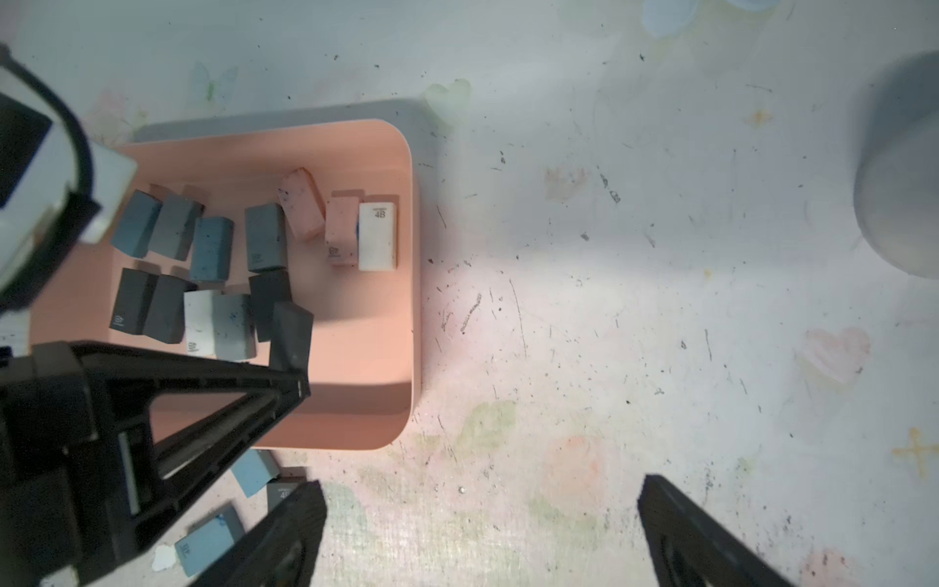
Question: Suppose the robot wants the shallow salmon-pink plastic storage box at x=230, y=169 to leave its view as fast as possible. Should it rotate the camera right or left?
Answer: Right

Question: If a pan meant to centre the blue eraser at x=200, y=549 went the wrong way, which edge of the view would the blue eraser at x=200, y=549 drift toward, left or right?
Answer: Left

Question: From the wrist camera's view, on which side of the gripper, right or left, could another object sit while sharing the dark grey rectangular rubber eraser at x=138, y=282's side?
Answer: Left

